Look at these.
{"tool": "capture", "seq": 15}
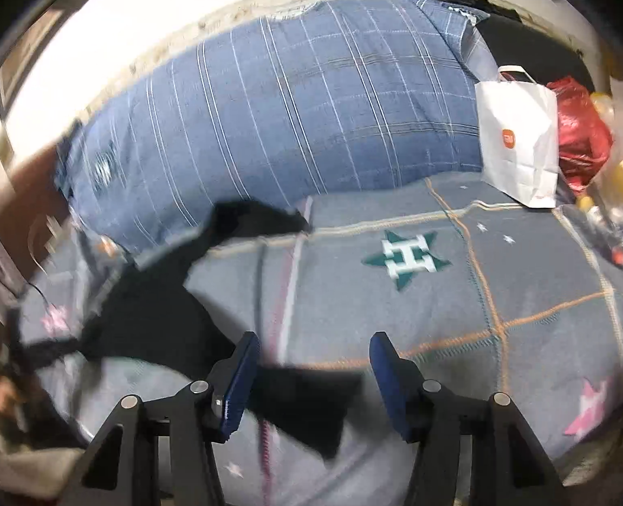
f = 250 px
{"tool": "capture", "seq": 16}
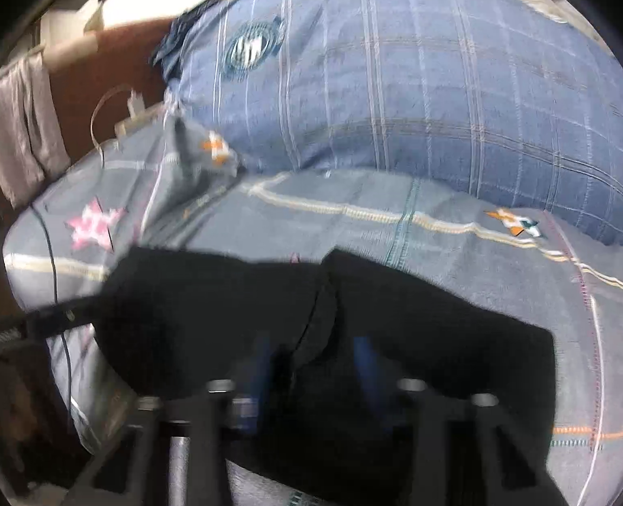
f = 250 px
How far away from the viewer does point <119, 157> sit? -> ~34.4 centimetres
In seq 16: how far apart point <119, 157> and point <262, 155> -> ~28.7 centimetres
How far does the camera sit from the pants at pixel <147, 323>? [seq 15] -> ~32.0 centimetres
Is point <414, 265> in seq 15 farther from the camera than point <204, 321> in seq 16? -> Yes
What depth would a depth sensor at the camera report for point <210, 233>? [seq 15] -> ~42.9 centimetres
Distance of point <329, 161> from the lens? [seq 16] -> ~41.7 centimetres
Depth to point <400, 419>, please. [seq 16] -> ~6.1 centimetres
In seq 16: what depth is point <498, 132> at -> ~27.1 centimetres
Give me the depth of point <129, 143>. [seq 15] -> ~45.3 centimetres
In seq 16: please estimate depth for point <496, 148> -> ~28.5 centimetres
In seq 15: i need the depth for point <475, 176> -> ~39.8 centimetres
